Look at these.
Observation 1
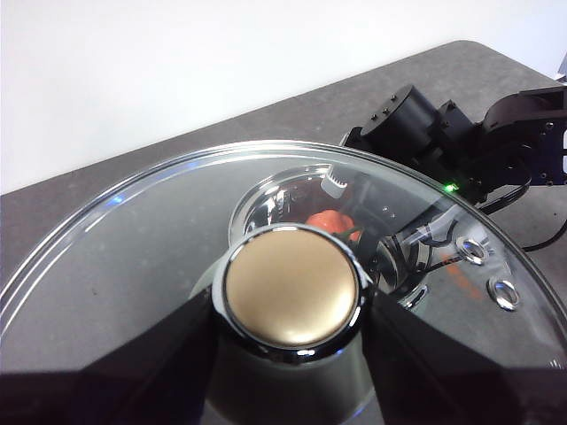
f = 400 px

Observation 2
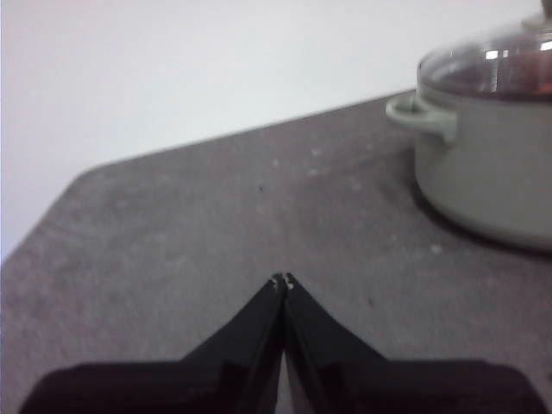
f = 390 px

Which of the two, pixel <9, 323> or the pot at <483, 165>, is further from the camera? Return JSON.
{"estimate": "pixel <9, 323>"}
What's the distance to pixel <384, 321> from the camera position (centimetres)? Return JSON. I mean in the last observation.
{"estimate_cm": 30.3}
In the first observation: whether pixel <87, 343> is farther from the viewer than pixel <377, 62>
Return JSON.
{"estimate": false}
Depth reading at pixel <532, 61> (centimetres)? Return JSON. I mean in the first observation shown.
{"estimate_cm": 123.7}
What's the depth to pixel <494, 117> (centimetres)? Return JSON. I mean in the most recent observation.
{"estimate_cm": 27.9}
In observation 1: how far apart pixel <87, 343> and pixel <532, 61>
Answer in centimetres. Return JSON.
{"estimate_cm": 144.2}
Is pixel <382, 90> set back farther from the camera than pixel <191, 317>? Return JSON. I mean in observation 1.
{"estimate": true}
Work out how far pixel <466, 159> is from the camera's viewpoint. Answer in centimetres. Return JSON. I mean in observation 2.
{"estimate_cm": 31.3}
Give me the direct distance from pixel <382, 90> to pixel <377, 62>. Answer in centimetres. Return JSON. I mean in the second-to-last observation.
{"estimate_cm": 11.2}
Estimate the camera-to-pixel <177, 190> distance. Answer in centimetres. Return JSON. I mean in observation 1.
{"estimate_cm": 19.4}
